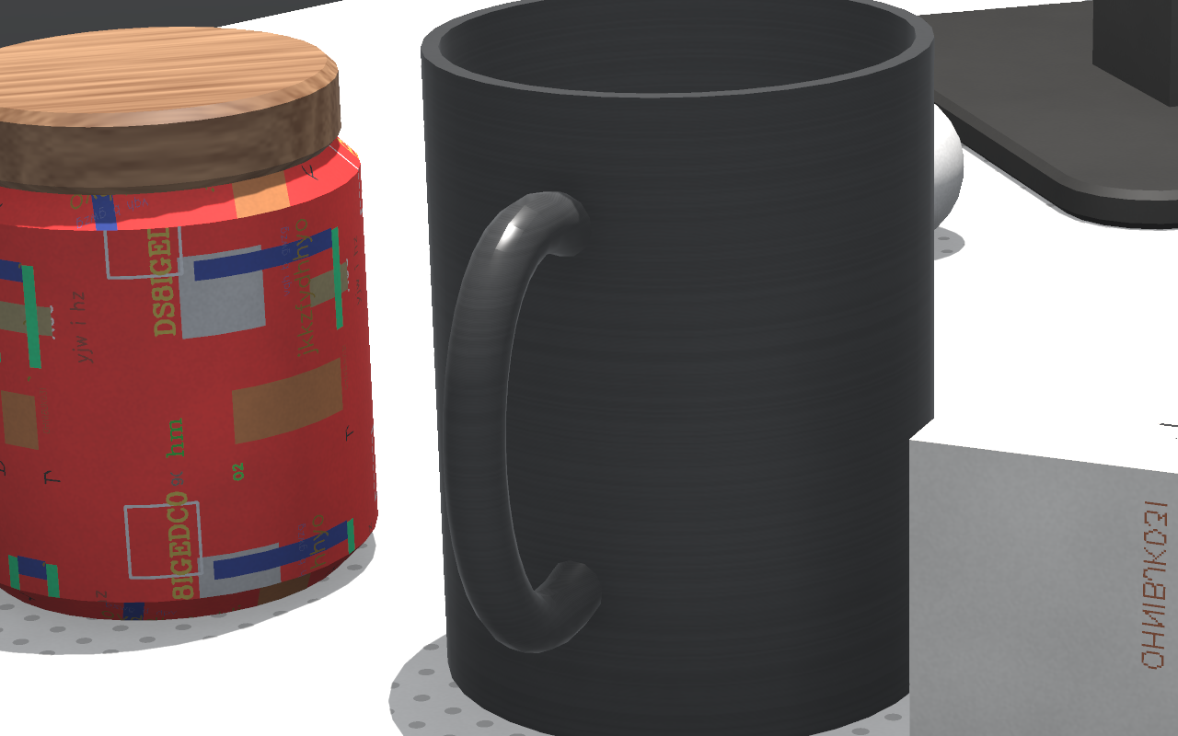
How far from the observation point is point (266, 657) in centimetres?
63.8

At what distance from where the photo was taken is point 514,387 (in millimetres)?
586

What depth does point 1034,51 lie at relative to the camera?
1.03 m

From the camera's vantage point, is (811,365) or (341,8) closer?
(811,365)

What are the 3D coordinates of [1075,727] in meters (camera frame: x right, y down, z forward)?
(0.071, 0.053, 0.520)

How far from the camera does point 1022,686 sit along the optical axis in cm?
52.2

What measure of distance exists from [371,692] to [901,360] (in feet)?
0.36

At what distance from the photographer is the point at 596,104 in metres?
0.56

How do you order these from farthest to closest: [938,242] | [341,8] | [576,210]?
1. [341,8]
2. [938,242]
3. [576,210]

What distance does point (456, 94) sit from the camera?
581mm

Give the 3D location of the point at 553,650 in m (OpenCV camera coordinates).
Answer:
(-0.006, 0.047, 0.596)

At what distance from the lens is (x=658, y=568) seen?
58.5cm

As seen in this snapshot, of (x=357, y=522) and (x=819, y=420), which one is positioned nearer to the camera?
(x=819, y=420)

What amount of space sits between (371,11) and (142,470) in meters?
0.54

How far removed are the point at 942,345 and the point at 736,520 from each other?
0.23m

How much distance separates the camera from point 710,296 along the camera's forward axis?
0.57 meters

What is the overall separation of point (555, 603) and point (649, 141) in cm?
7.7
